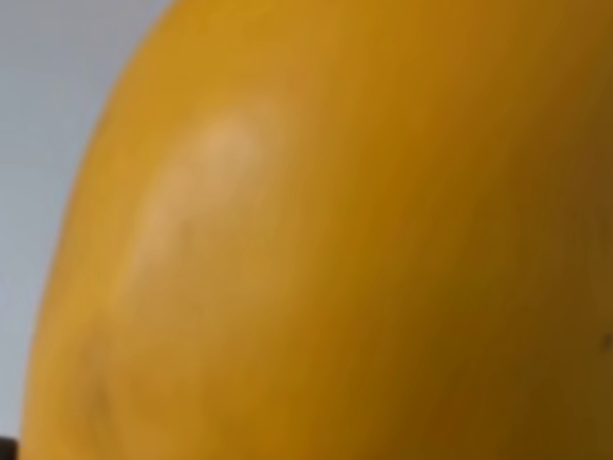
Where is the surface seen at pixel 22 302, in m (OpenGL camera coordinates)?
(-0.084, -0.021, -0.321)

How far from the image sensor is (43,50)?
1.068 ft

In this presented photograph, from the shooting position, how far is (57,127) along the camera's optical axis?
0.325 meters

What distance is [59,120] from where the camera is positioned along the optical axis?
0.326m

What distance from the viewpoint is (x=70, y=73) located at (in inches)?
12.82

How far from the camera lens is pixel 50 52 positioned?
0.326 meters

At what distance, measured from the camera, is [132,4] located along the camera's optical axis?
325 millimetres

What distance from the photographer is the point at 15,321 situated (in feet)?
1.051

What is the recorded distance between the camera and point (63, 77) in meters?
0.326

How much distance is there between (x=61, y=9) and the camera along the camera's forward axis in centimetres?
32.6
